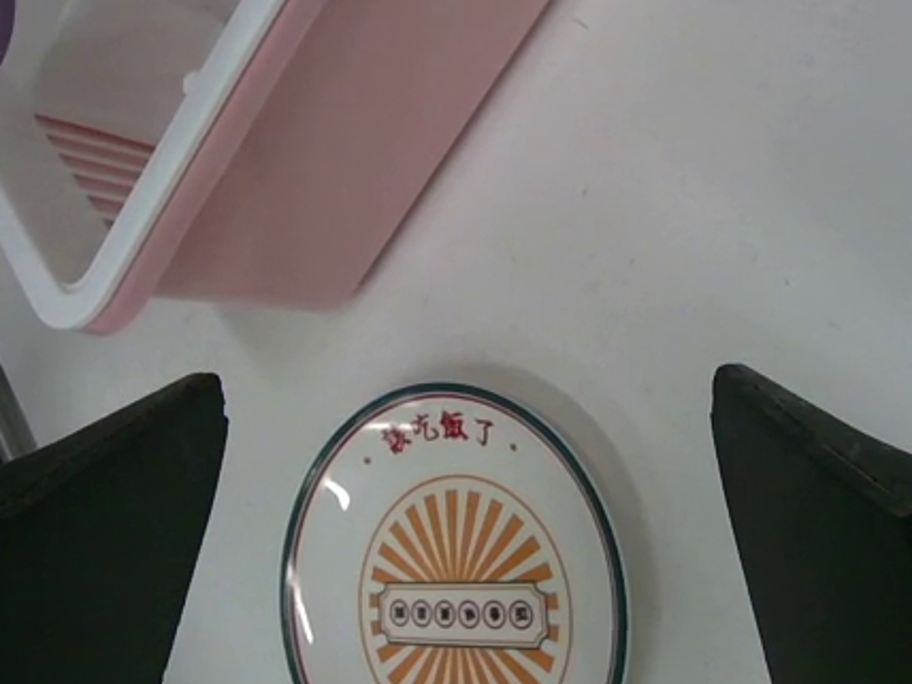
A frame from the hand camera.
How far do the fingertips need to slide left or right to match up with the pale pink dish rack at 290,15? Left: 6.1 centimetres.
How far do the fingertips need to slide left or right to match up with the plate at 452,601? Left: 1.3 centimetres.
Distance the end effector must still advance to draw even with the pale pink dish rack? ~16.2 centimetres.
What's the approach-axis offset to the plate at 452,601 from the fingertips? ~4.4 centimetres.
